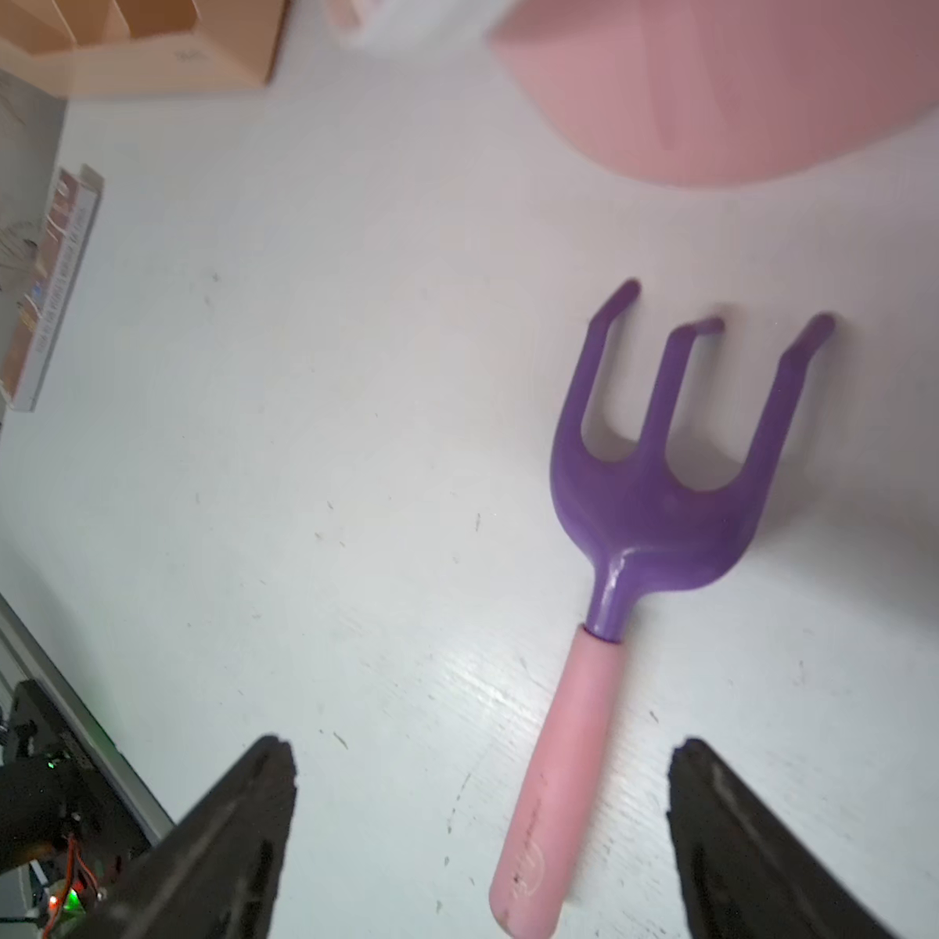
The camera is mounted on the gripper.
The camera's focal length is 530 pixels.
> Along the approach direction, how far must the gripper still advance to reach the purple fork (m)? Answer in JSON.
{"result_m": 0.07}
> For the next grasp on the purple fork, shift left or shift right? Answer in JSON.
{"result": "right"}
